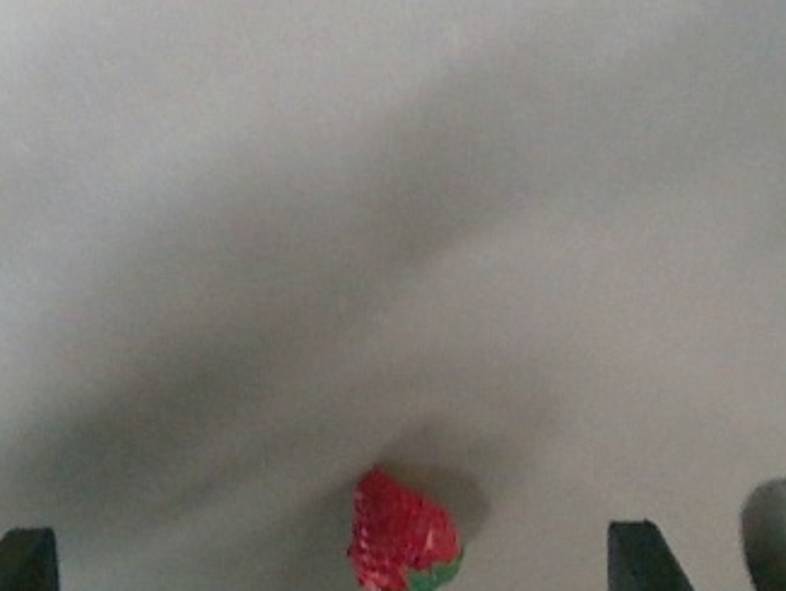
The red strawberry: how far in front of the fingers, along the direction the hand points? The red strawberry is 92 mm ahead.
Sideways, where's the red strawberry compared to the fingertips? Just about 14 mm to the right.
